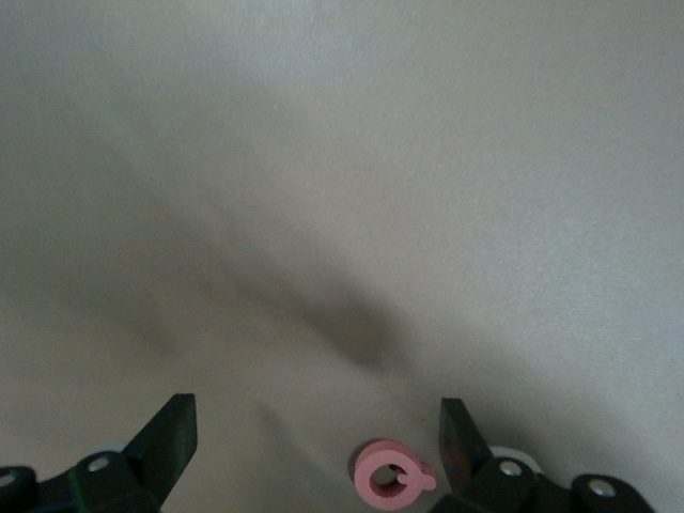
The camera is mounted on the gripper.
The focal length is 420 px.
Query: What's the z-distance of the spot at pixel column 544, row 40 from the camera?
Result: 16.5 cm
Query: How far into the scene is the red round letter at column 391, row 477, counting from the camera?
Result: 20.1 cm
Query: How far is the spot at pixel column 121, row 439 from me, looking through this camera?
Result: 20.6 cm
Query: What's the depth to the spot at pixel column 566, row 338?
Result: 18.7 cm
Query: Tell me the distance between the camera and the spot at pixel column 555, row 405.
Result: 19.3 cm
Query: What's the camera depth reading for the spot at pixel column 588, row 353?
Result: 18.8 cm
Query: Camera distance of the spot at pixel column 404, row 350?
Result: 19.2 cm
